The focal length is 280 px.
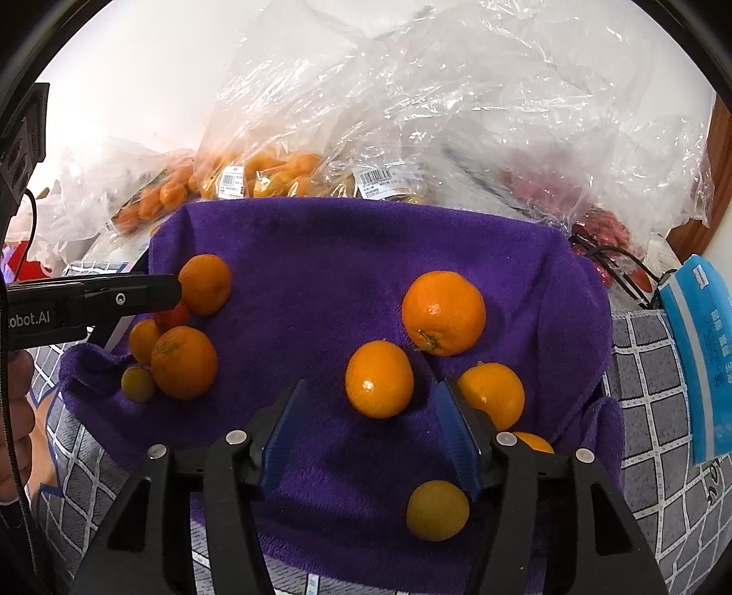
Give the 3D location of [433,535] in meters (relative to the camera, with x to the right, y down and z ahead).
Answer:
(0.025, 0.088, 0.083)

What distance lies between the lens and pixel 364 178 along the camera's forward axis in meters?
0.21

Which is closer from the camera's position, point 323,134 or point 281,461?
point 281,461

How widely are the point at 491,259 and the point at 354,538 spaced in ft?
0.58

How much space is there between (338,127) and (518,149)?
16.0 centimetres

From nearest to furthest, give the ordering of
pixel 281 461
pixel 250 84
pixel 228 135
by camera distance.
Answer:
pixel 281 461, pixel 250 84, pixel 228 135

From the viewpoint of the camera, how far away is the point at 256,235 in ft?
0.68

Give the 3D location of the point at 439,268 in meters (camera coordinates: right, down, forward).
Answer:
(0.045, -0.028, 0.180)

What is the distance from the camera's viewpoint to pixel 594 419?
9.2 cm

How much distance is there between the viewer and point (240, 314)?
0.566ft

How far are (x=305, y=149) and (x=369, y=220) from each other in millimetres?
131

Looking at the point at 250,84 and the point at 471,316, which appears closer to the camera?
the point at 471,316

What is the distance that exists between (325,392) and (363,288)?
0.07 metres

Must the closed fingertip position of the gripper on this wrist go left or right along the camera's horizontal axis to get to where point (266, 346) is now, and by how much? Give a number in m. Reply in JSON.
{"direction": "left", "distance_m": 0.062}

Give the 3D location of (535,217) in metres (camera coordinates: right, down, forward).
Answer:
(0.127, -0.072, 0.182)

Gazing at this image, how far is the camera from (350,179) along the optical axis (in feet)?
0.69

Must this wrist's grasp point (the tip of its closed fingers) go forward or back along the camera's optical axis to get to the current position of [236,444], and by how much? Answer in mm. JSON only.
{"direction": "back", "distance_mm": 61}

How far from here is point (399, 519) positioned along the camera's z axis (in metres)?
0.10

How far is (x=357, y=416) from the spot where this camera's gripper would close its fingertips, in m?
0.02

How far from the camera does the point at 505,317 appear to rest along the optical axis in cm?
15.9

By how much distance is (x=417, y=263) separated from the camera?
0.18 metres

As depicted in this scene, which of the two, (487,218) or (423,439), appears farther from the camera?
(487,218)

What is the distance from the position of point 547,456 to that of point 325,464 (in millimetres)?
96

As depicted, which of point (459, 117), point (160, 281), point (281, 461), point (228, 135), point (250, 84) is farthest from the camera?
point (228, 135)

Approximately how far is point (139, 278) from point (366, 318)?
126mm

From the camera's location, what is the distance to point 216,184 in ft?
0.85

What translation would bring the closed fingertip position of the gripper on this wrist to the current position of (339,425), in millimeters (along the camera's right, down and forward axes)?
(-16, 19, 0)
